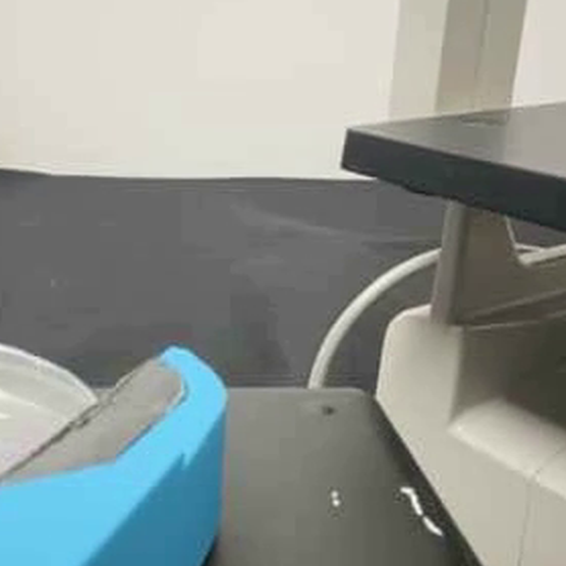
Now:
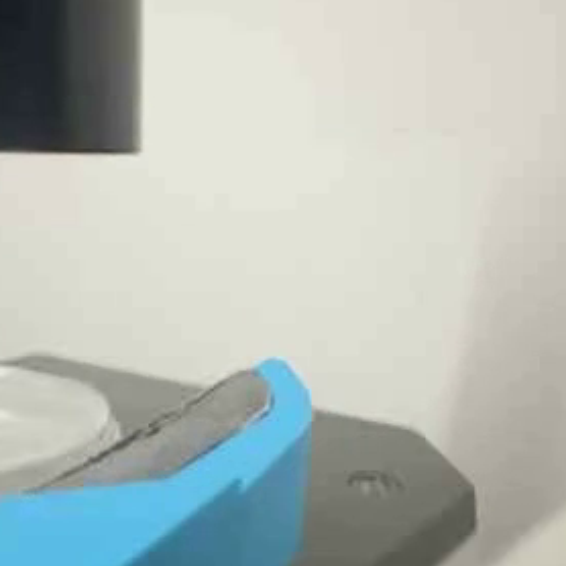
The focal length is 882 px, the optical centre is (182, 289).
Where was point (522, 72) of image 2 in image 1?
out of view
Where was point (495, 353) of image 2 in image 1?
out of view
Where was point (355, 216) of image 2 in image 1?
out of view
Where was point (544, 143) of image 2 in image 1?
out of view
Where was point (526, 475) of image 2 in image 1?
out of view
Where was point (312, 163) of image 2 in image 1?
out of view
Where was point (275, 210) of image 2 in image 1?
out of view
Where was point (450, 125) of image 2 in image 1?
out of view
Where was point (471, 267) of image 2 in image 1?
out of view
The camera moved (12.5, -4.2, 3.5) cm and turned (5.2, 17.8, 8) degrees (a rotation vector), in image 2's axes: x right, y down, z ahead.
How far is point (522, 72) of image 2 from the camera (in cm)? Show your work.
Same point in image 1: out of view, so can't triangulate
Depth by eye: about 34.9 cm
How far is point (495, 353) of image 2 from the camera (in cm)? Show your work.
Same point in image 1: out of view, so can't triangulate
Depth by eye: about 36.8 cm
